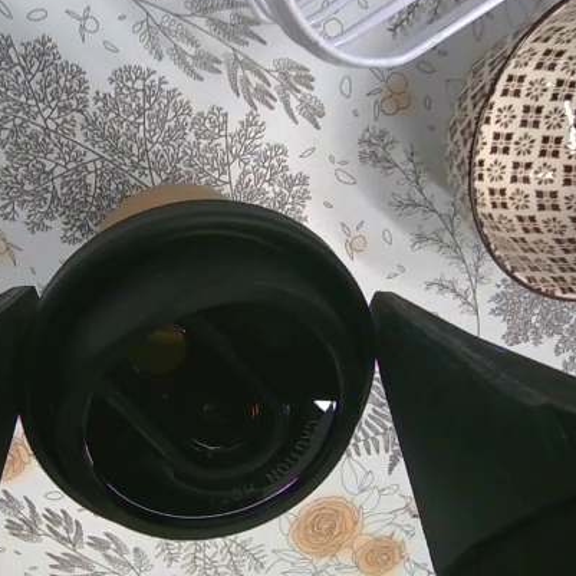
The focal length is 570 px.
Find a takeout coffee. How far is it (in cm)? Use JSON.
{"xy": [198, 382], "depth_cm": 13.9}
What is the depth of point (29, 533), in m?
0.275
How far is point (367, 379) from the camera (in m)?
0.143
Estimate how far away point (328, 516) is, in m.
0.300
